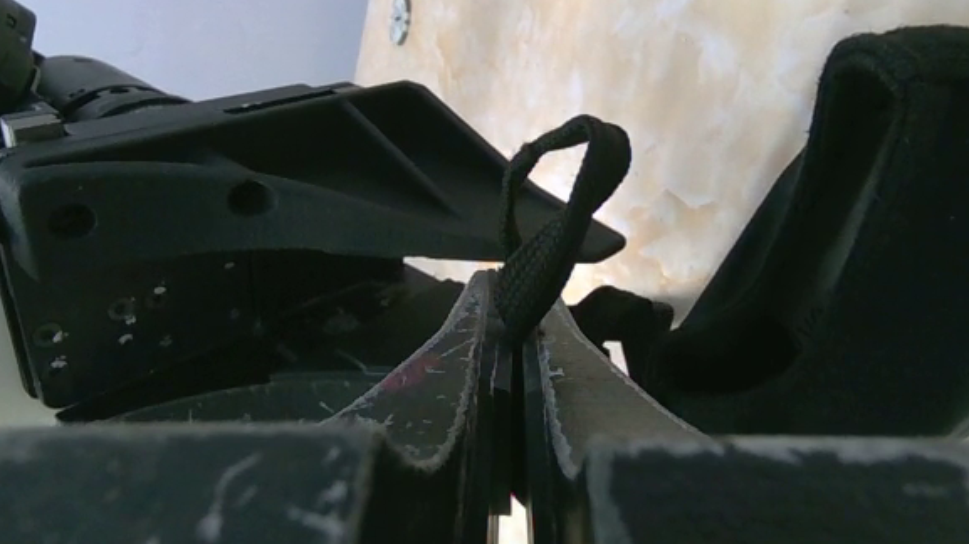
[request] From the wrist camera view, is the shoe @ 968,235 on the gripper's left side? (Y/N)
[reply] N
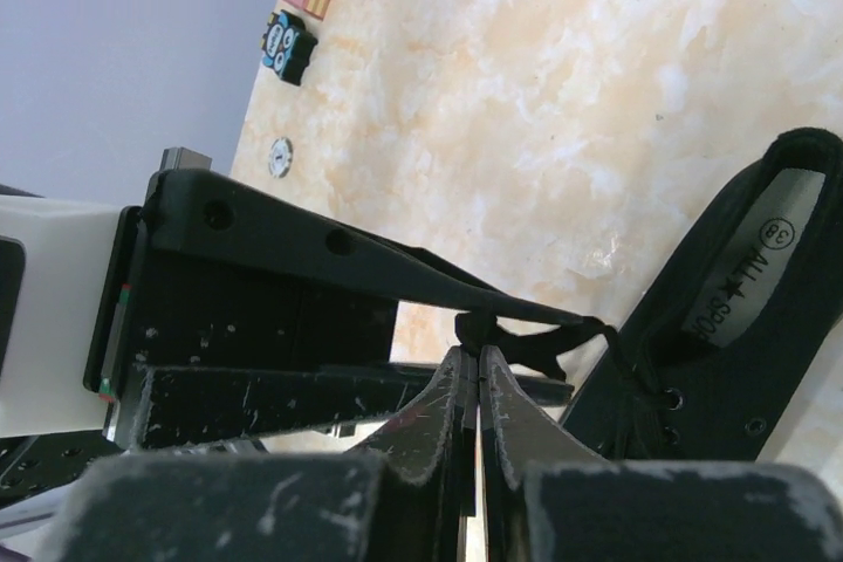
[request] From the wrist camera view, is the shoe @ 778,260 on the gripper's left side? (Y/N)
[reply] N
